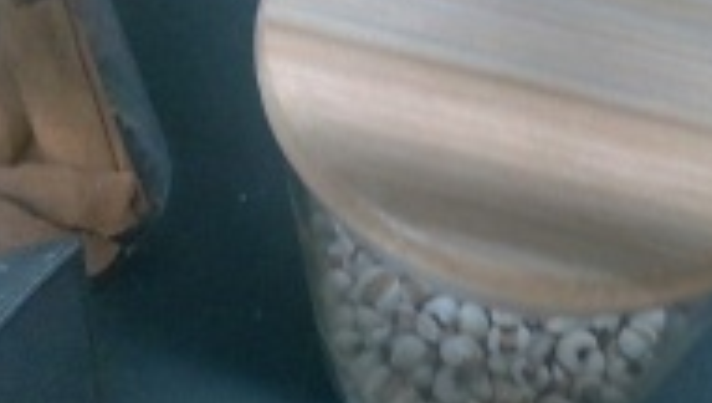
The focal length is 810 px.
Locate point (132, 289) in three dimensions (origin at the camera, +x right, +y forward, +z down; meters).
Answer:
(-0.045, 0.167, 0.018)

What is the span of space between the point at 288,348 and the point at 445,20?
8.9cm

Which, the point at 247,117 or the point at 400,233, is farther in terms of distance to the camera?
the point at 247,117

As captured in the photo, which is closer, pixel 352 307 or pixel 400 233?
pixel 400 233

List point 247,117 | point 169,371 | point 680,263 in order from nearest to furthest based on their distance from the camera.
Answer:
point 680,263 < point 169,371 < point 247,117

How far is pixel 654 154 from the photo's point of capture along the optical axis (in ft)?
0.26

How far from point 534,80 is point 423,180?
0.056 ft

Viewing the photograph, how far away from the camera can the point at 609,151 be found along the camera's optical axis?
0.261 ft

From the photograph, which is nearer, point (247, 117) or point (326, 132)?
point (326, 132)

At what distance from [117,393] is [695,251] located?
0.12 m

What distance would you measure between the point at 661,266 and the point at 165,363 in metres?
0.11

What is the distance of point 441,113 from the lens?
82 mm

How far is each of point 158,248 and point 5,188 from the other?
0.04 m

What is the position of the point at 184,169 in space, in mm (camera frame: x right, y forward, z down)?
(-38, 181, -7)

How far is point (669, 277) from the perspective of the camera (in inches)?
2.90

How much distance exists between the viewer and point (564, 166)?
3.11 inches

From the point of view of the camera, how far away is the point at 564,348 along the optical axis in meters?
0.10

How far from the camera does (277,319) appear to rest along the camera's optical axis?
16.3cm

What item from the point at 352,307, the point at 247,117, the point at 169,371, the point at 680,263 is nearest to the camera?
the point at 680,263

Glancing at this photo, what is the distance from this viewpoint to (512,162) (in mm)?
79

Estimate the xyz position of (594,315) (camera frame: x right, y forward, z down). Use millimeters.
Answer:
(22, 75, 11)

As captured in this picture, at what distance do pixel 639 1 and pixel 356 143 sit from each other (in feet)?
0.12

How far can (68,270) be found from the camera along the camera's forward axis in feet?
0.29
